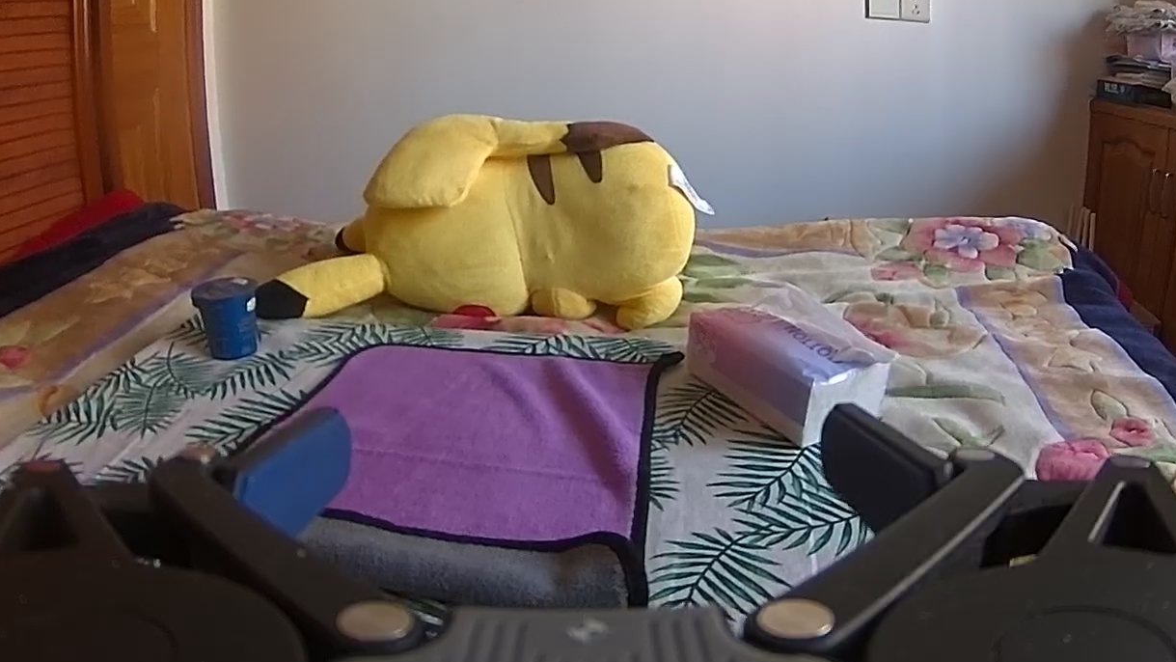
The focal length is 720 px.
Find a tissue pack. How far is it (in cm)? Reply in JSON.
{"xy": [786, 371], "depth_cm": 49.0}
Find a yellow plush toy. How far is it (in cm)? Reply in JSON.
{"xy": [556, 218], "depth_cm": 77.7}
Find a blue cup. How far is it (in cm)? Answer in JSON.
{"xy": [224, 301], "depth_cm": 59.6}
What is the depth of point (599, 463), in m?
0.461
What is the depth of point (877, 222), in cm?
101.6
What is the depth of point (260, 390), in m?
0.558
